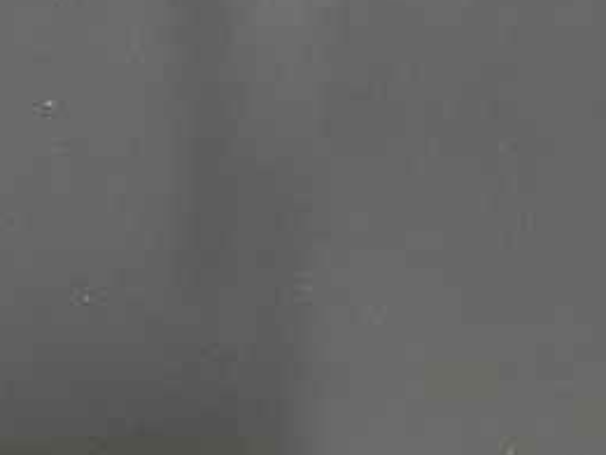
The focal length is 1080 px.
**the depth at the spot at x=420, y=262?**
About 343mm

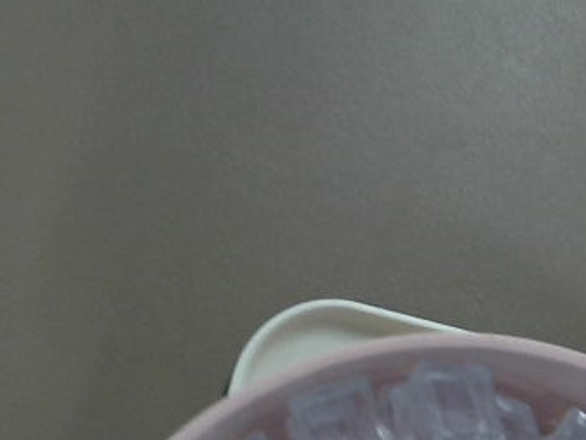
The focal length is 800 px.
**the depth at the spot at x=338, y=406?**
About 206mm

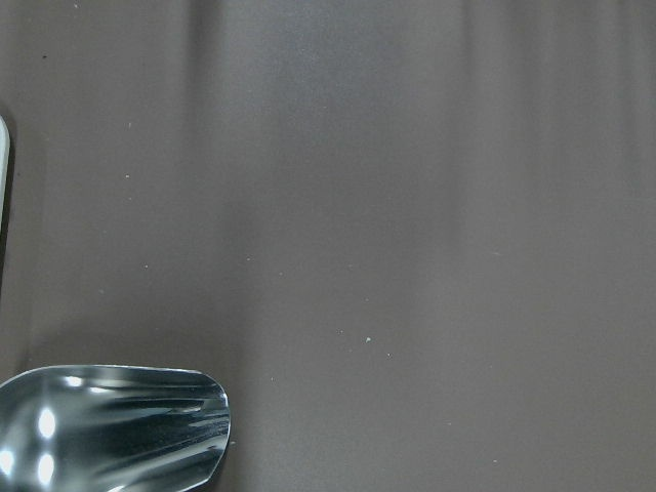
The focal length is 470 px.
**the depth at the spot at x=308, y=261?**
About 334mm

